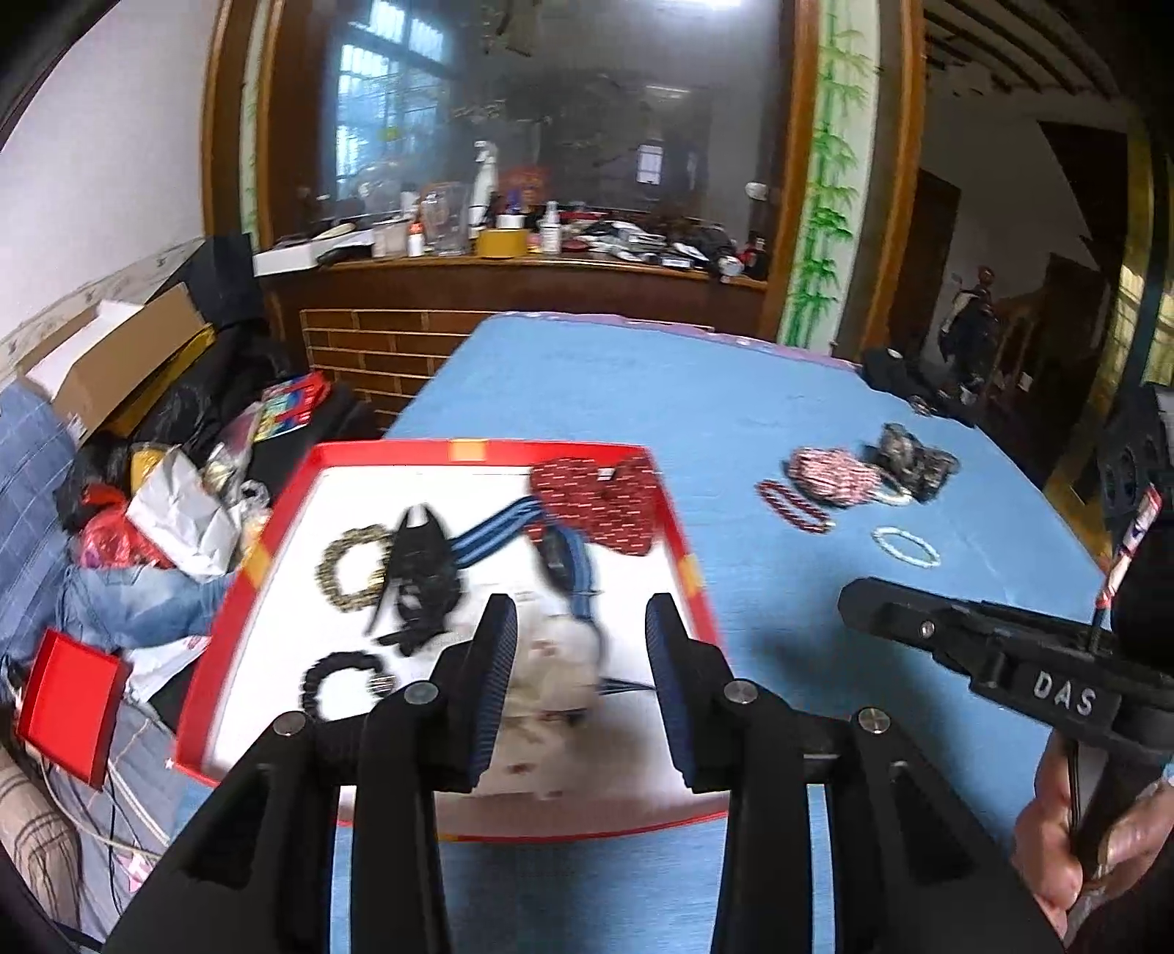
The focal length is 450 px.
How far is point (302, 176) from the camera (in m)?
0.81
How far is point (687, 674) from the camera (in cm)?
8.3
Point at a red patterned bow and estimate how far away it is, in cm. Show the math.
Position in the image: (613, 508)
Opposite edges: (543, 504), (655, 504)
Apparent span = 655 - 543 = 112 px
True span ≈ 7.4 cm
Depth = focal length * true span / apparent span = 450 * 7.4 / 112 = 29.7 cm
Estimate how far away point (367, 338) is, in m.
0.92
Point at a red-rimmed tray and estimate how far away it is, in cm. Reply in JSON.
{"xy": [275, 624], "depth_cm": 20.9}
